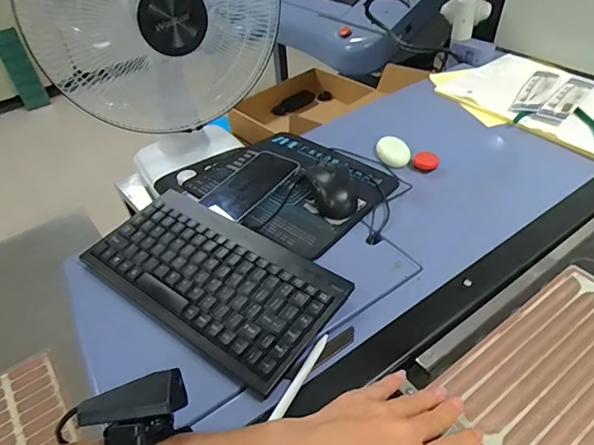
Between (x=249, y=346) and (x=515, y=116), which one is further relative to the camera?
(x=515, y=116)

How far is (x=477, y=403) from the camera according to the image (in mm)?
387

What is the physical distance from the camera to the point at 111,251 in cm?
52.1

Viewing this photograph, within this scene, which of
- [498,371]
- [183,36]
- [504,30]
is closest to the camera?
[498,371]

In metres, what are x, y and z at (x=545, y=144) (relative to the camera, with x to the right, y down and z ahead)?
(0.389, -0.122, 0.685)

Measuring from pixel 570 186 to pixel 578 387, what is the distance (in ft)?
1.066

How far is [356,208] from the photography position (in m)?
0.580

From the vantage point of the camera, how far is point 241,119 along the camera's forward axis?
137.5 centimetres

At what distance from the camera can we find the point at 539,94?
0.766 m

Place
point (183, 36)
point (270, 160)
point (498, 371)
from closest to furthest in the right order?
point (498, 371)
point (270, 160)
point (183, 36)

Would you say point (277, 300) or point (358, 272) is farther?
point (358, 272)

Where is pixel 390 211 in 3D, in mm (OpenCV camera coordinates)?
(125, -15, 584)

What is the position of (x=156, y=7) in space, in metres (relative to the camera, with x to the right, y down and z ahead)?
(-0.259, -0.397, 0.805)

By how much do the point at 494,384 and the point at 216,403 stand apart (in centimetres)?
25.3

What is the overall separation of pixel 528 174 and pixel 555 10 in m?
0.456

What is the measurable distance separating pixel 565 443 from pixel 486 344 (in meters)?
0.099

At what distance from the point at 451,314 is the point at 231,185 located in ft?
1.100

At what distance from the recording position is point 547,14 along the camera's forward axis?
87.9 cm

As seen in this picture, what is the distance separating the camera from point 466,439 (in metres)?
0.343

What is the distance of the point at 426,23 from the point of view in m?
1.609

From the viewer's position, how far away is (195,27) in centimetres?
84.3

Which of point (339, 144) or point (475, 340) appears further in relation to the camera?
point (339, 144)
